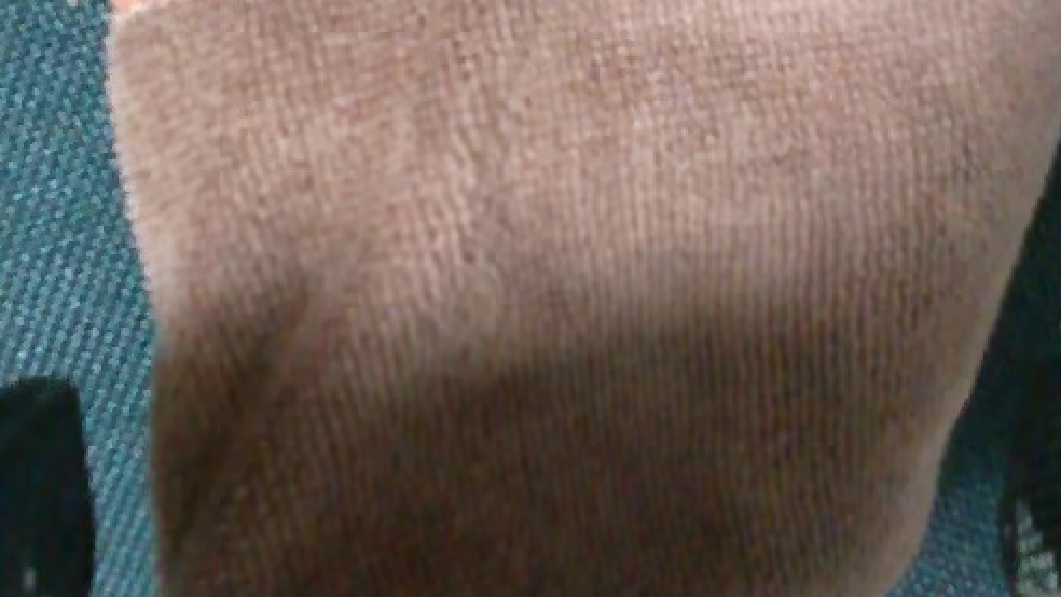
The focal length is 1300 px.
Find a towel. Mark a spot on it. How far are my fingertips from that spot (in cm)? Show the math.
Where the fingertips would meet: at (545, 461), depth ≈ 12.4 cm
Towel: at (604, 223), depth ≈ 11.9 cm
Forward = object depth - fingertip depth = 11.9 - 12.4 = -0.5 cm
Right of the fingertips ≈ 0.5 cm
Down from the fingertips ≈ -2.3 cm
Distance = √(forward² + right² + down²) = √((-0.5)² + 0.5² + (-2.3)²) = 2.4 cm
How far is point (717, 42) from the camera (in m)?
0.116
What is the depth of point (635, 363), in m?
0.122
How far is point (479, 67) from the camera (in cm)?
11.4
